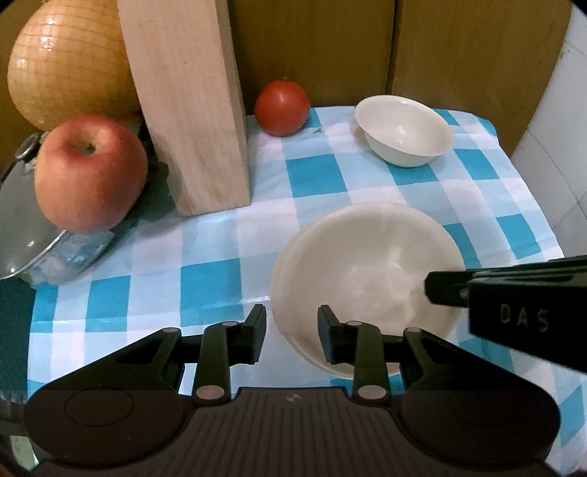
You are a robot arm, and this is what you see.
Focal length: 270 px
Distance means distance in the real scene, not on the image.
The distance of the point at x=473, y=236 from the point at x=466, y=334 is about 105 millimetres.
The point at x=473, y=236 appears at a camera distance of 237 millimetres.
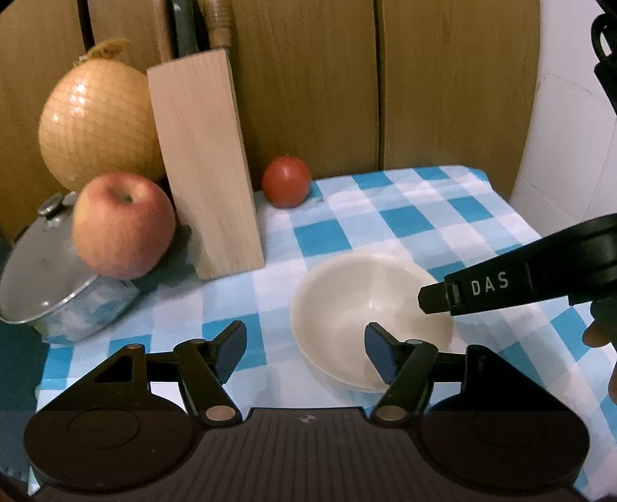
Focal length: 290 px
The distance of the point at x=313, y=26 from the point at x=332, y=134 is about 165 millimetres.
The point at x=399, y=396 appears at a camera distance of 66 millimetres.
